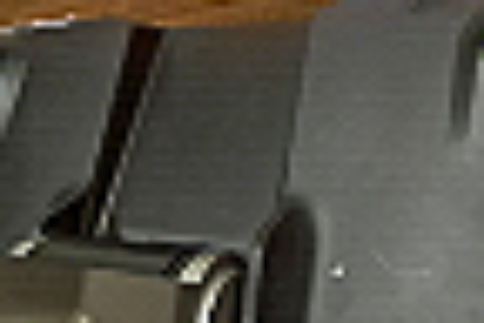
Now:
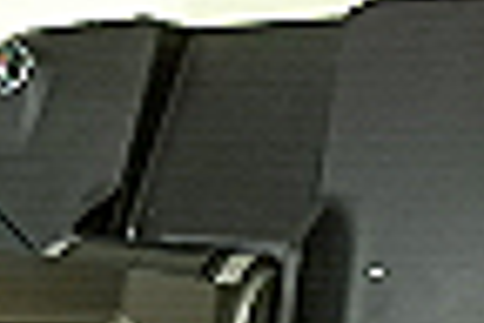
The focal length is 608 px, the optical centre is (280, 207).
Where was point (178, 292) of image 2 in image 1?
[138, 292]
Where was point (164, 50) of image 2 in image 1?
[137, 48]
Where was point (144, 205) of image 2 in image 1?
[117, 203]
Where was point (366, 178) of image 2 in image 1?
[330, 178]
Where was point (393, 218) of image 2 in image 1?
[355, 218]
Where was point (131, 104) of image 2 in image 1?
[104, 102]
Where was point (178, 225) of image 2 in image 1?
[146, 225]
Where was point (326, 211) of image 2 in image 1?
[291, 211]
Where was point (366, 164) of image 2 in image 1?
[330, 165]
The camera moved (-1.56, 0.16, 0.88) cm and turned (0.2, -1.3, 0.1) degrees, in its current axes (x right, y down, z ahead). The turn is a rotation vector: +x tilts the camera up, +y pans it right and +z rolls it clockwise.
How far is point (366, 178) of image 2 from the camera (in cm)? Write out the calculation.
Match in image 1: (330, 178)
Lens distortion: small
With the camera's turn undone = (330, 178) rotated by (-0.2, 1.3, -0.1) degrees = (344, 180)
Disparity in x = 344 - 366 = -22 px
Pixels from centre = 344 - 280 = 64 px
Depth = (focal length × move right - pixels from centre × move ahead) / disparity = (608 × (-1.56) - 64 × 0.88) / (-22) = (-948.48 - 56.32) / (-22) = -1004.8 / (-22) = 45.7 cm
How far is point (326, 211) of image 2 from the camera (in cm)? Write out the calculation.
Match in image 1: (291, 211)
Lens distortion: small
With the camera's turn undone = (291, 211) rotated by (-0.2, 1.3, -0.1) degrees = (305, 213)
Disparity in x = 305 - 326 = -21 px
Pixels from centre = 305 - 280 = 25 px
Depth = (focal length × move right - pixels from centre × move ahead) / disparity = (608 × (-1.56) - 25 × 0.88) / (-21) = (-948.48 - 22) / (-21) = -970.48 / (-21) = 46.2 cm
